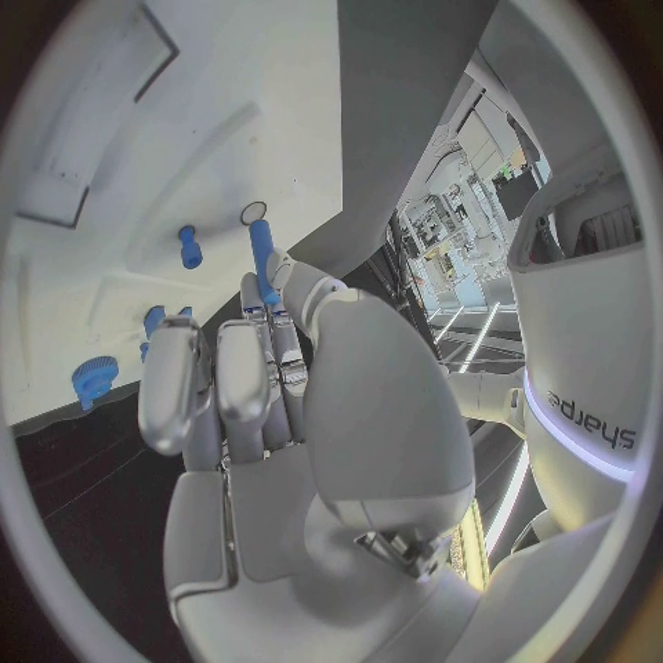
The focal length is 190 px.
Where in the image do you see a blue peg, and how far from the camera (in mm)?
(258, 257), 124 mm

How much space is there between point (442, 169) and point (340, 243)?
8.960 ft

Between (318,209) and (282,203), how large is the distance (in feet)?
0.19

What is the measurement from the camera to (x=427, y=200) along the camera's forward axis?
258.4 centimetres

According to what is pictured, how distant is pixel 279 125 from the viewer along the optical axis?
0.266ft

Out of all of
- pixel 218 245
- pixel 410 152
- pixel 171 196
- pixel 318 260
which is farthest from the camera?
pixel 318 260

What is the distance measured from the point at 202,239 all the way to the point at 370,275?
0.64m

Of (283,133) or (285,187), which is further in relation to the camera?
(285,187)

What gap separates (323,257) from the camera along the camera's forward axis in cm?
35.1

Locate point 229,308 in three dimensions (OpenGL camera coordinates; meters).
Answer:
(-0.150, 0.029, -0.273)

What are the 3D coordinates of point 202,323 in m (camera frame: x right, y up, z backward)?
(-0.178, 0.008, -0.237)

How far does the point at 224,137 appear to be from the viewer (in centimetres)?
6.7

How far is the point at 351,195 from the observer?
204 mm

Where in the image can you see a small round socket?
(254, 213)

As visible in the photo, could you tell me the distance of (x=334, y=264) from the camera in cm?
44.7

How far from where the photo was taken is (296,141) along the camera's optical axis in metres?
0.10

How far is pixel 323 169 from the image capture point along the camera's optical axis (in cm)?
13.7

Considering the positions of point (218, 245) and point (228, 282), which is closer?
point (218, 245)

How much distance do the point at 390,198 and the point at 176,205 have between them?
309 millimetres
